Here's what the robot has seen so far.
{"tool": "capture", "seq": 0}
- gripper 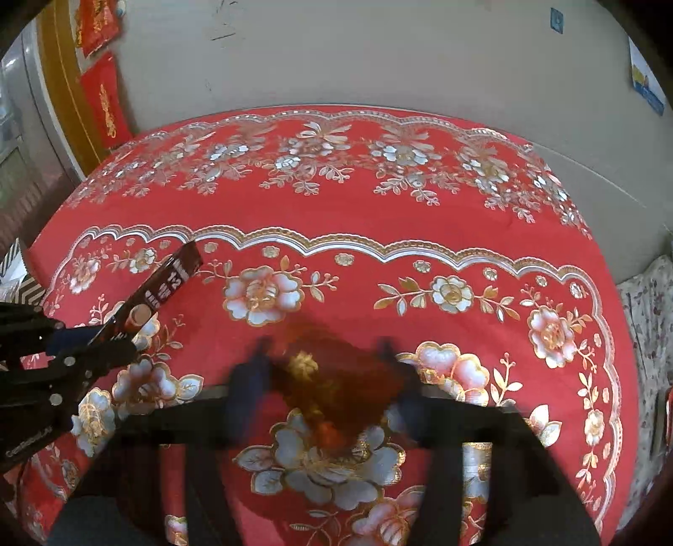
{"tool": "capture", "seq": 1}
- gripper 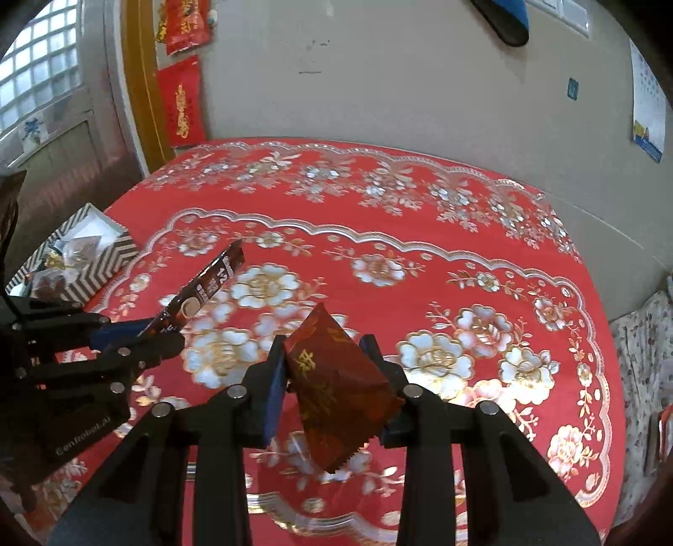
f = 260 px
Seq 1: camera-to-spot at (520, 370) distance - 16.1 centimeters
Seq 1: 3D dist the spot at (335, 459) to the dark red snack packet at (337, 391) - 3.3 centimeters
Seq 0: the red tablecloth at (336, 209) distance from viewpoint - 19.8 centimeters
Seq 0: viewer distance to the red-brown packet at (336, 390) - 11.8 centimeters
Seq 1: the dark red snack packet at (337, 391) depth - 8.0 centimeters
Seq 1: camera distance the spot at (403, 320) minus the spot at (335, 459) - 12.3 centimeters
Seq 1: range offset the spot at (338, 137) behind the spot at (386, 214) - 20.0 centimeters
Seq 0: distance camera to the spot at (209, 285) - 16.3 centimeters
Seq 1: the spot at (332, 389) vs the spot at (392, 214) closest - the spot at (332, 389)
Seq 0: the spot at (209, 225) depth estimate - 19.8 centimeters
